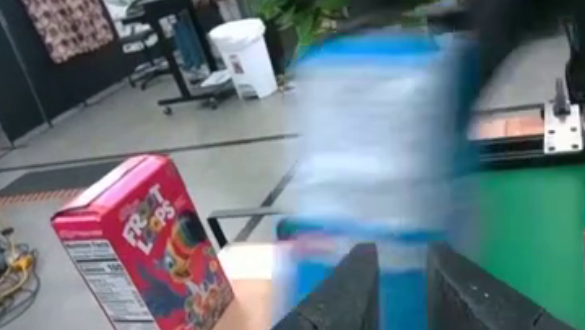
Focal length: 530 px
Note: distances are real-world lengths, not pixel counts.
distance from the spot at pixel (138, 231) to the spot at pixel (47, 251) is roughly 9.9 feet
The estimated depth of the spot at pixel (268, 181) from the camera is 9.7 feet.
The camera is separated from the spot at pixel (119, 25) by 18.6 feet.
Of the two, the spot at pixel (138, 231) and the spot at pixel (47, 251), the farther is the spot at pixel (47, 251).
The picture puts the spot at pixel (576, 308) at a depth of 1.5 feet.
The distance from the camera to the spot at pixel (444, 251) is 0.3 feet.
